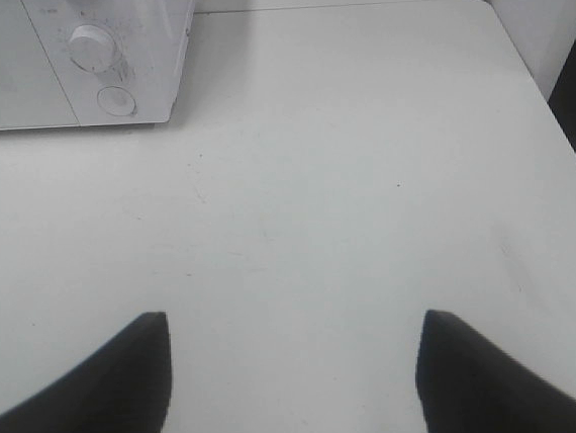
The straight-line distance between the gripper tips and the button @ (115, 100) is 44.3 centimetres.
